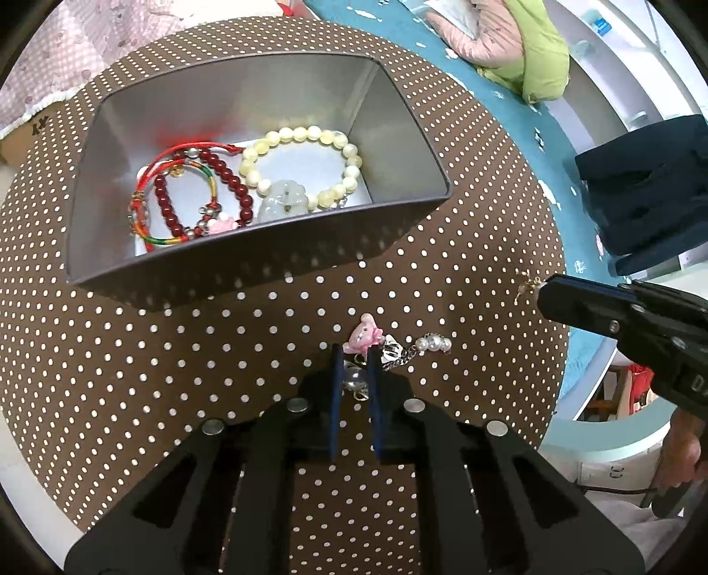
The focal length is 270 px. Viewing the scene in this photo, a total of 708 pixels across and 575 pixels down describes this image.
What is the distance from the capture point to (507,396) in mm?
150

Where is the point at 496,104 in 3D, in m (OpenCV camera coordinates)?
(0.512, -0.661, 0.721)

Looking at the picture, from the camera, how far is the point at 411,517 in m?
0.11

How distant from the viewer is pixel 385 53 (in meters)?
0.20

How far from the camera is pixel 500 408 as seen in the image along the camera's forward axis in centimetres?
14.7

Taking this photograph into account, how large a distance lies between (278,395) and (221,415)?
30mm

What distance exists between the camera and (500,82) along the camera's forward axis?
2.515 ft

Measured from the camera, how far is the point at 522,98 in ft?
2.72

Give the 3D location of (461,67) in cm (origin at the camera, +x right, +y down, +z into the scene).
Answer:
(40.7, -84.1, 72.6)

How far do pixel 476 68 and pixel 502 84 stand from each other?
13.4cm

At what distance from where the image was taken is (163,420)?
93 millimetres

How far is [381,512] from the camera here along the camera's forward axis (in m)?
0.11

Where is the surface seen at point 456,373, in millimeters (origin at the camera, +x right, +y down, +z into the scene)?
(57, 50, 141)

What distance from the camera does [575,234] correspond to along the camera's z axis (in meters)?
0.69
